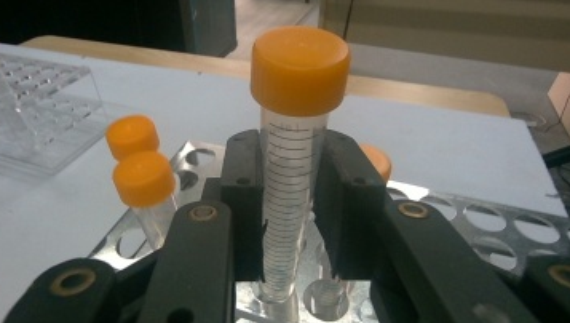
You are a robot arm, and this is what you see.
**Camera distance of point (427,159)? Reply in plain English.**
Point (427,159) sits about 343 mm away.

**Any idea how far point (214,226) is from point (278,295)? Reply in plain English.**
My estimate is 82 mm.

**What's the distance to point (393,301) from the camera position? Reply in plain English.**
I'd estimate 74 mm.

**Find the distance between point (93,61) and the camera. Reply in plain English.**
That's 504 mm.

